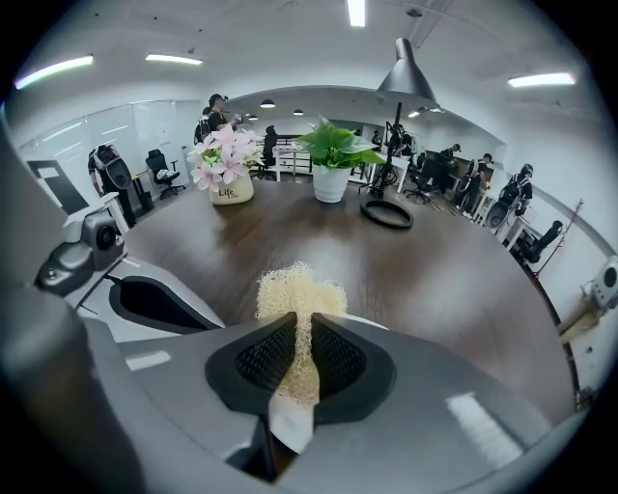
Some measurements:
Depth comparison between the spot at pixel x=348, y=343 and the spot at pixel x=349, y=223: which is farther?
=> spot at pixel x=349, y=223
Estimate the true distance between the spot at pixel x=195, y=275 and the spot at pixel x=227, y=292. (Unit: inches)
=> 2.5
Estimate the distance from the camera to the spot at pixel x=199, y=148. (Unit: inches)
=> 9.5
